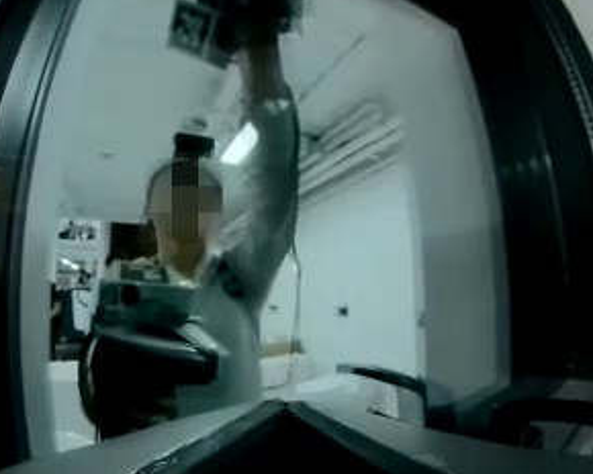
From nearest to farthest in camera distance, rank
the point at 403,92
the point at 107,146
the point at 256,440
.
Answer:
the point at 256,440 → the point at 403,92 → the point at 107,146

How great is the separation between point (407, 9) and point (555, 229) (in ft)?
1.722

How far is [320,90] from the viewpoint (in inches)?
90.53

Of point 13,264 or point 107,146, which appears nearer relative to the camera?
point 13,264

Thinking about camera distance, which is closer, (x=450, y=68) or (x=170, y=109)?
(x=450, y=68)

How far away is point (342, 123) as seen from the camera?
8.778ft

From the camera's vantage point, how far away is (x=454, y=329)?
0.603 m

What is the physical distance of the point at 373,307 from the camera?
276.7cm

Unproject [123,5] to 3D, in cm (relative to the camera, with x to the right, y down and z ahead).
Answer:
(-96.4, -135.4, 139.1)

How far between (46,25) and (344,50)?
211.5 centimetres

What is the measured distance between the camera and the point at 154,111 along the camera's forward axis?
235.0cm

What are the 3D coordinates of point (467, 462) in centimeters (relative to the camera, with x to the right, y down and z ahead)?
(4.1, 5.2, 5.7)

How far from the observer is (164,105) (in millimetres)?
2291

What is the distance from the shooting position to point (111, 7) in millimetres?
1387

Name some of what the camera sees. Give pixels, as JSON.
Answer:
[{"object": "dark-framed window glass", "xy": [369, 141]}]

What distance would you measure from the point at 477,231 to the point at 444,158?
0.184 meters

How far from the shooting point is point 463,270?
23.27 inches

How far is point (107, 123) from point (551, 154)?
3.046 metres
